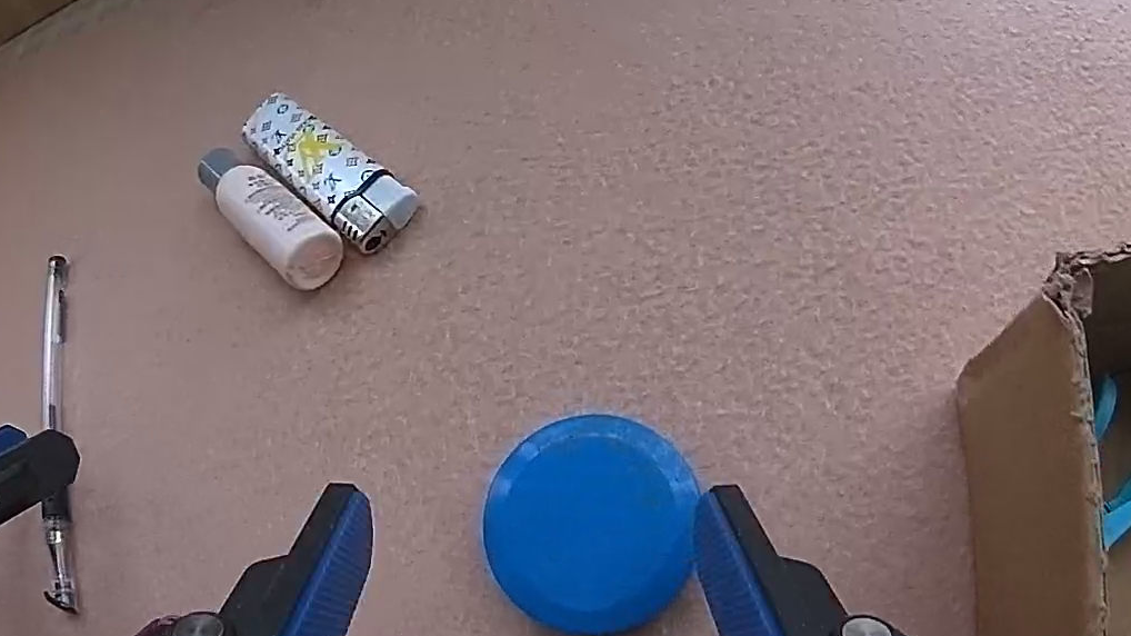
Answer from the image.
Quick check: is the silver patterned lighter at (350, 189) more than 40 mm wide? True or false?
False.

What 3D move in camera directions (left/right, up/down, forward/back) takes the silver patterned lighter at (350, 189) to the position of the small pink bottle at (277, 225)? (Unit: mm) A rough figure will do.
Left: 20 mm / down: 11 mm / back: 8 mm.

